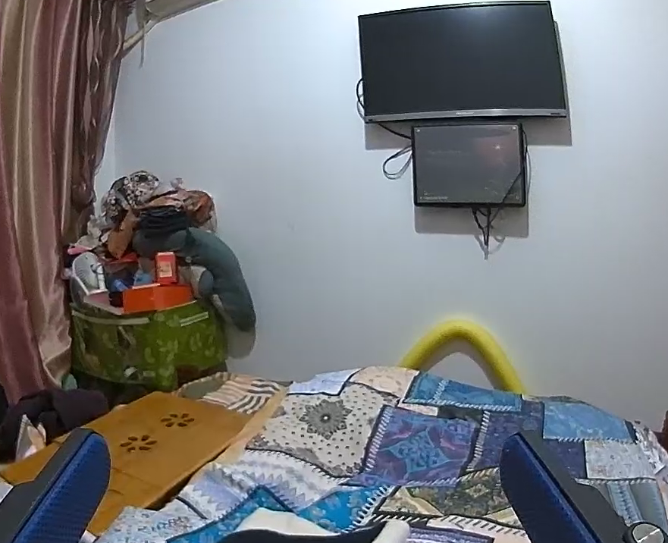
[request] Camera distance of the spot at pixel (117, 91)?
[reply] 83.9 in
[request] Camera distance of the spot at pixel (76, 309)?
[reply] 69.2 in
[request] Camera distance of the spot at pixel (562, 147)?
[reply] 57.4 in
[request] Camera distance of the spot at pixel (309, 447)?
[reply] 32.5 in
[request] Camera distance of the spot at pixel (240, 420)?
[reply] 39.2 in
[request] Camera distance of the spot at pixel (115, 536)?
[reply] 19.2 in
